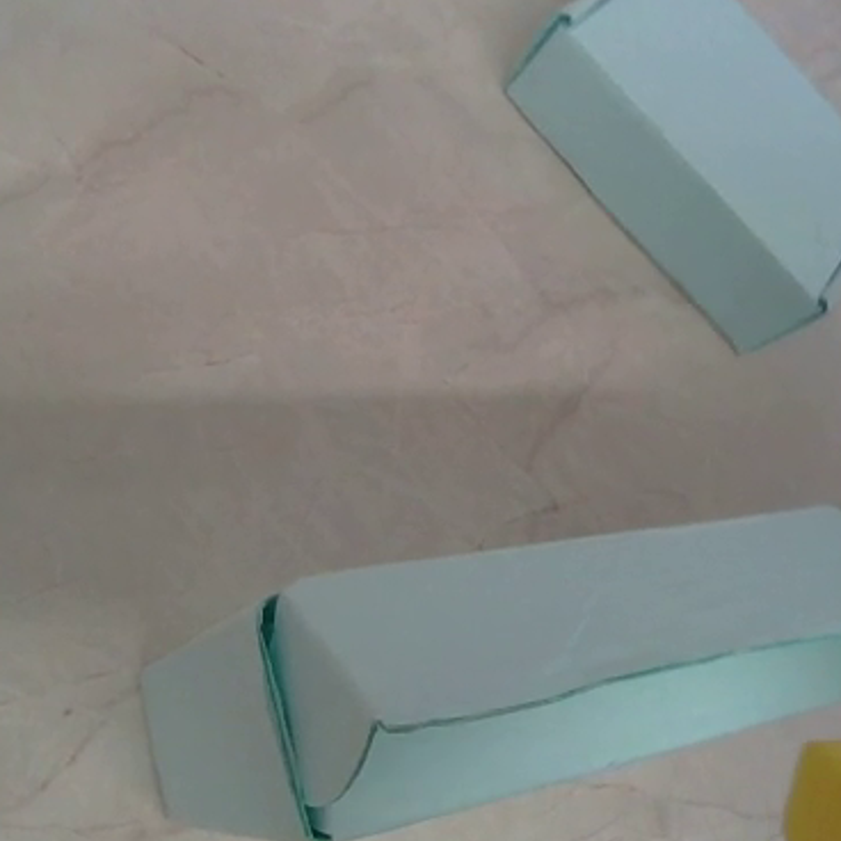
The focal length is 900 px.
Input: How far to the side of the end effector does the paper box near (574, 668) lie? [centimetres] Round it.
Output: 4 to the right
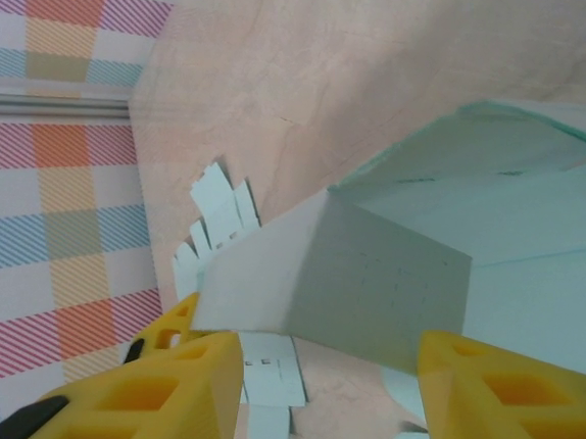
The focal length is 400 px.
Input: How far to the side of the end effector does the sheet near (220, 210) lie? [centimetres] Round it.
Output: 13 to the left
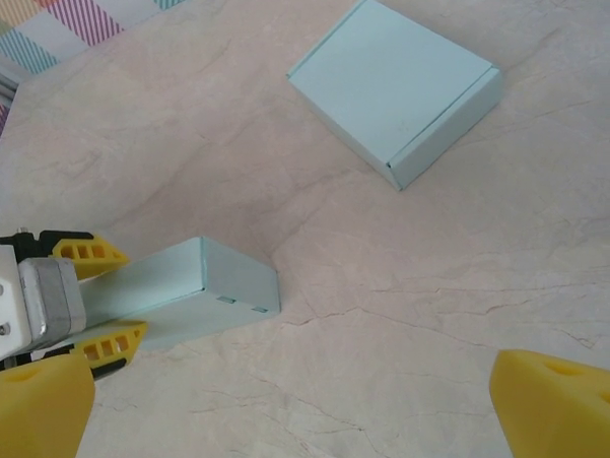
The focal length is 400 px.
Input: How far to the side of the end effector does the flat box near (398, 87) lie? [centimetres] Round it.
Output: 9 to the right
